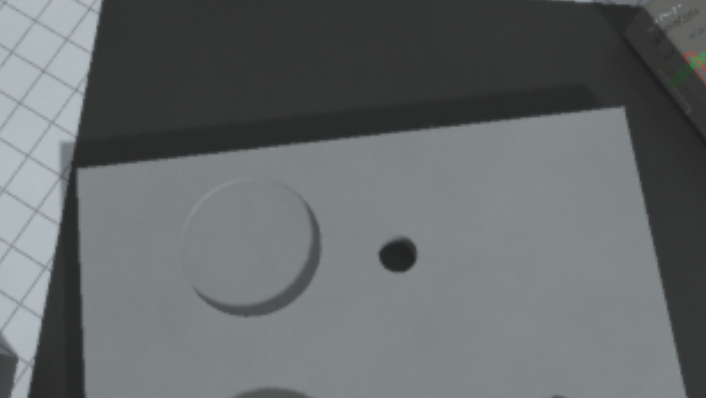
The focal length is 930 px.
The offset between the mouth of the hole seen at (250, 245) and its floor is 0.004 metres.
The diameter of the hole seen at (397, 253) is 0.012 metres.
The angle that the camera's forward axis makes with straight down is 13°.
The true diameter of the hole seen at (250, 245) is 0.043 metres.
